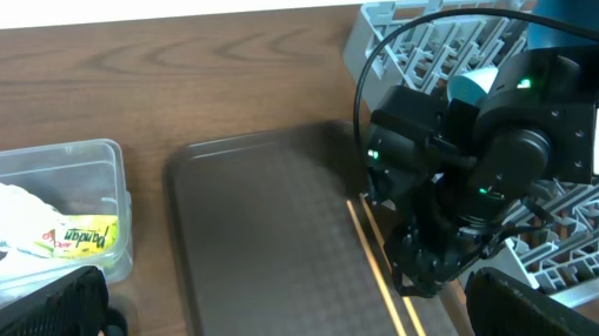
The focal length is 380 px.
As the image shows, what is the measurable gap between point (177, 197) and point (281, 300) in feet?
0.586

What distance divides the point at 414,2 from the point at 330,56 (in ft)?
0.540

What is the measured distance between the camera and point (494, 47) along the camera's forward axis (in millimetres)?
706

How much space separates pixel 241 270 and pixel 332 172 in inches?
7.26

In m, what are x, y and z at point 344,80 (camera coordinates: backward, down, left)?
(-0.641, -0.148, -0.075)

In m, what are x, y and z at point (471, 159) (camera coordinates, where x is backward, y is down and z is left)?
(-0.265, -0.006, -0.118)

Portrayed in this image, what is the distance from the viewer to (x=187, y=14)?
0.668 meters

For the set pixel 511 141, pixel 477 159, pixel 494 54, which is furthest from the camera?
pixel 494 54

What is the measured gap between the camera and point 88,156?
39.9 centimetres

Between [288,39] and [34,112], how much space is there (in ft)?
1.351

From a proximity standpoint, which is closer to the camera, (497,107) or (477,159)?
(497,107)

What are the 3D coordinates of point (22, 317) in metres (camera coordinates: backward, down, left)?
(-0.066, 0.026, 0.049)

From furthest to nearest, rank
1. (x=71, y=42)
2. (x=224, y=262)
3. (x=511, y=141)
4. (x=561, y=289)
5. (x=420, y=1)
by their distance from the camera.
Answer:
(x=420, y=1)
(x=71, y=42)
(x=561, y=289)
(x=224, y=262)
(x=511, y=141)

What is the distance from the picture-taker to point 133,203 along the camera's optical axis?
465 mm

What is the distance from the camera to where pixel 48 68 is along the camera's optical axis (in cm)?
55.3

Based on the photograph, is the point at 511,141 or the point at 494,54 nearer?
the point at 511,141

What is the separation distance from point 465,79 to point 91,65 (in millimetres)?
548

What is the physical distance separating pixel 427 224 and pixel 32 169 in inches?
15.72

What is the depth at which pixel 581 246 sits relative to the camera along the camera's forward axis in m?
0.516

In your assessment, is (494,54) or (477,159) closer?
(477,159)

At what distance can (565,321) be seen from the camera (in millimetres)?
69

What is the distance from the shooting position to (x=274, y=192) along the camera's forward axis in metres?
0.504

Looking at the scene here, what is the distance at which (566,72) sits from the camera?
22.8 cm
